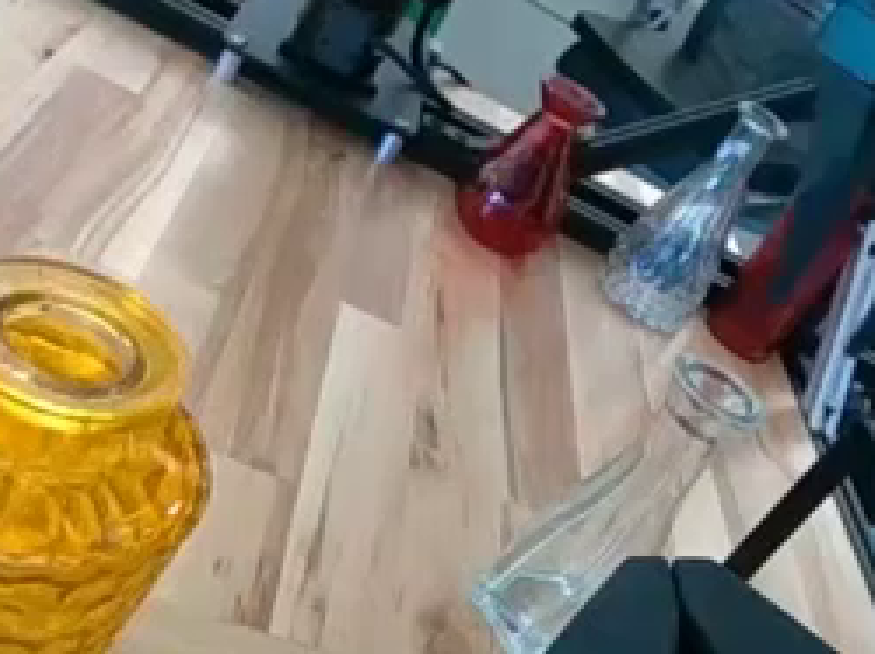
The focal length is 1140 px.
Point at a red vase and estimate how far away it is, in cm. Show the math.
Position in the image: (512, 204)
Edge pixels: (481, 243), (597, 98)
Size in pixels = √((597 - 481)² + (243 - 98)²) = 186 px
Actual size ≈ 10.9 cm
Distance from the camera = focal length · actual size / size in pixels = 1140 · 10.9 / 186 = 66.8 cm
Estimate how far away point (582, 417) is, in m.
0.59
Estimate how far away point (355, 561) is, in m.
0.42
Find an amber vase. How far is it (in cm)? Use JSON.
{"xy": [5, 449], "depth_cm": 20.0}
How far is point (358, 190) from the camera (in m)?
0.66
